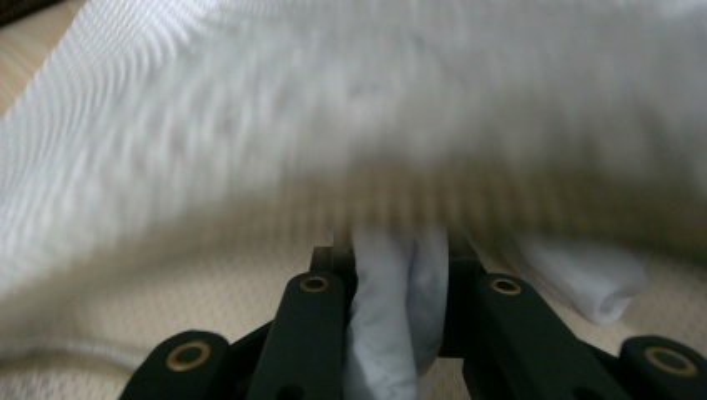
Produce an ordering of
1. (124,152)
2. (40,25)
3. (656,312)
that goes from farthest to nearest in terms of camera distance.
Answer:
(40,25)
(124,152)
(656,312)

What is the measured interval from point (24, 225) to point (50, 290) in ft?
0.084

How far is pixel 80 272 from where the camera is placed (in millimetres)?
125

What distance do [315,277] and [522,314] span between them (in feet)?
0.122

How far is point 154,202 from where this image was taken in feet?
0.432

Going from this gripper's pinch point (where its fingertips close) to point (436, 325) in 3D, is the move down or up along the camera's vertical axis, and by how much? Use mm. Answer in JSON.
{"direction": "down", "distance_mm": 19}

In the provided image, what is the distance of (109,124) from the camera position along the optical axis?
16.6cm

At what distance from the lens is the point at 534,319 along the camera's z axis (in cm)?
5.9

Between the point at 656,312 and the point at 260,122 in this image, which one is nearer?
the point at 656,312

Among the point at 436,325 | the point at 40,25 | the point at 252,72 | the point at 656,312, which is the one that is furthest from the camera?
the point at 40,25

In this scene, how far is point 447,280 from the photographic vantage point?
7.2cm

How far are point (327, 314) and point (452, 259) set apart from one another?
0.094ft

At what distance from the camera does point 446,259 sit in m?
0.074

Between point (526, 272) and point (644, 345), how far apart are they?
55mm

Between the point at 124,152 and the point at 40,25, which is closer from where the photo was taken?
the point at 124,152

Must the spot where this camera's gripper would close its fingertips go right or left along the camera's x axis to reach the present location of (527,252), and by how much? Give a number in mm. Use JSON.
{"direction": "right", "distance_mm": 43}

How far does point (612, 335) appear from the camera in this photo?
95 millimetres

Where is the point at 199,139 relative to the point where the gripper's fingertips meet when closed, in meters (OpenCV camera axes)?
(-0.074, -0.032, 0.041)

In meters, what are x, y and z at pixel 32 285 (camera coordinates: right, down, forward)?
(-0.119, 0.032, 0.133)

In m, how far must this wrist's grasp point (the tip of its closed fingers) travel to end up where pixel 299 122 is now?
0.069

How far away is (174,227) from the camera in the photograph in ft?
0.416

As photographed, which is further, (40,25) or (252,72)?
(40,25)

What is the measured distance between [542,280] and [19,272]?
0.174 meters

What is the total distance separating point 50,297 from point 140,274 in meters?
0.042

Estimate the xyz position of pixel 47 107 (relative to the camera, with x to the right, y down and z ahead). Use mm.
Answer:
(-152, -46, 179)

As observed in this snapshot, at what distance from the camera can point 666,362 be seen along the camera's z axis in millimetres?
52

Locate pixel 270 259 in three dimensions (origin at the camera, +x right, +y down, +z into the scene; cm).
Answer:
(-2.7, 1.9, 11.8)
